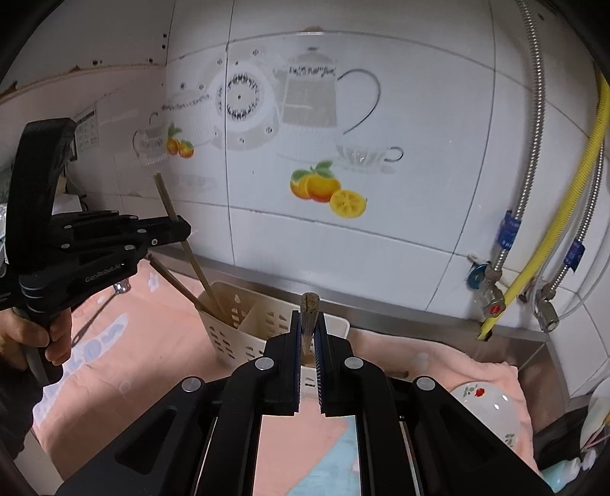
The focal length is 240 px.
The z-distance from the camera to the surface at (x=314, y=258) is 34.4 cm.
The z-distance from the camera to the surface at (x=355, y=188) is 26.9 cm.
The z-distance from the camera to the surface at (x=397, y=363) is 35.5 cm.
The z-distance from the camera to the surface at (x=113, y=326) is 37.3 cm.
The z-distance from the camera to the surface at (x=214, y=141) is 28.5 cm.
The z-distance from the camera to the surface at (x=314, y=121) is 23.8 cm.
